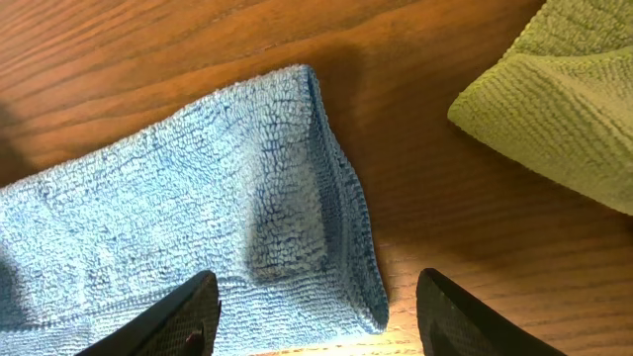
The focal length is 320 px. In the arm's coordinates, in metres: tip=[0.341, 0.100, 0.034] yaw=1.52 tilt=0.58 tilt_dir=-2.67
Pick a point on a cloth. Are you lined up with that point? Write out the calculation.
Cloth: at (223, 193)
Where the gripper would land: (335, 275)
Offset right in the picture ≈ -0.051 m
Offset up in the picture ≈ 0.030 m
Picture right, in the arm's axes = (cos(yaw), sin(yaw)) = (cos(1.52), sin(1.52)) = (0.051, 0.999)
Picture up, in the arm's axes = (-sin(yaw), cos(yaw)) = (-0.999, 0.051)
Move = offset right * picture right + offset up * picture up = -0.051 * (0.051, 0.999) + 0.030 * (-0.999, 0.051) = (-0.033, -0.049) m
Goal = tip + move = (0.341, 0.100) + (-0.033, -0.049) = (0.308, 0.051) m
Distance to move = sqrt((-0.033)^2 + (-0.049)^2) = 0.059 m
Lined up (within 0.02 m)? 0.059 >= 0.02, so no
